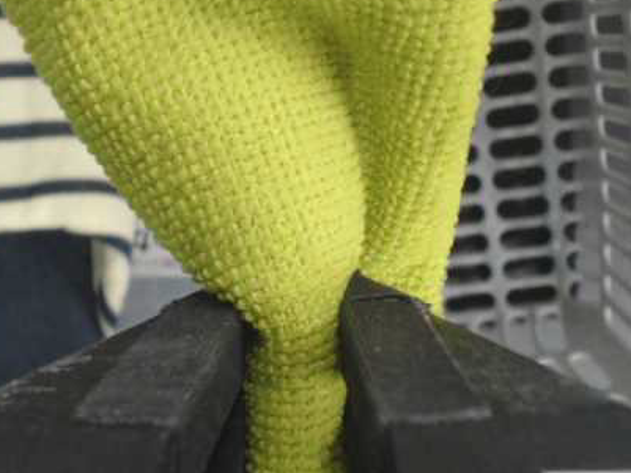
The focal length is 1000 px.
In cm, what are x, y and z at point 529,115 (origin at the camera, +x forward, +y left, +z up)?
(42.5, -9.1, 5.1)

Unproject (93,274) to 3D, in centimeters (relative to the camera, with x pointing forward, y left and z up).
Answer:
(34.4, 7.6, -1.3)

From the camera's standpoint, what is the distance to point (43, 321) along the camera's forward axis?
1.104 feet

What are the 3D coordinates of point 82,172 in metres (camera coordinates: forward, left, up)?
(0.326, 0.076, 0.021)

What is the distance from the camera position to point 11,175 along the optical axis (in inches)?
12.48

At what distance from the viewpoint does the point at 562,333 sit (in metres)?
0.432

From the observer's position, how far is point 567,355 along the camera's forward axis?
0.422m

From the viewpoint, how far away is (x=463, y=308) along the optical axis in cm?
44.1

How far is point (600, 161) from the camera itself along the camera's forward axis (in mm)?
405

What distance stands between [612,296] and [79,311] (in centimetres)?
21.8

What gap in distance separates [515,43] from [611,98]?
0.048 meters

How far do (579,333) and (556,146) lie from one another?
80 millimetres

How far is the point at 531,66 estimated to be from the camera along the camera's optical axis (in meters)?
0.412

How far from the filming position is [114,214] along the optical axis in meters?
0.330

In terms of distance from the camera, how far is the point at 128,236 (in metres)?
0.334
